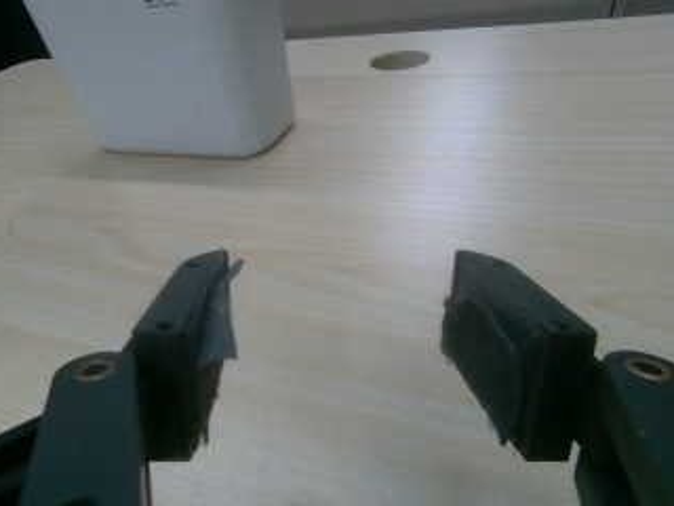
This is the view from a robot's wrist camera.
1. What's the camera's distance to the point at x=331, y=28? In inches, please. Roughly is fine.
Roughly 60 inches from the viewpoint.
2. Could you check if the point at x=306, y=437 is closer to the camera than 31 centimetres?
Yes.
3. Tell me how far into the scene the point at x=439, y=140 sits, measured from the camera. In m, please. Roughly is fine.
The point at x=439, y=140 sits about 0.27 metres away.
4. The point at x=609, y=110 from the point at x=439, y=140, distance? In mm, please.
Roughly 99 millimetres in a straight line.
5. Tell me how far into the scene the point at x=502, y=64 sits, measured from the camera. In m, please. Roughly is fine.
The camera is 0.35 metres from the point at x=502, y=64.
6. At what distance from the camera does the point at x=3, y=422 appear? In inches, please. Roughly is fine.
I'd estimate 6 inches.
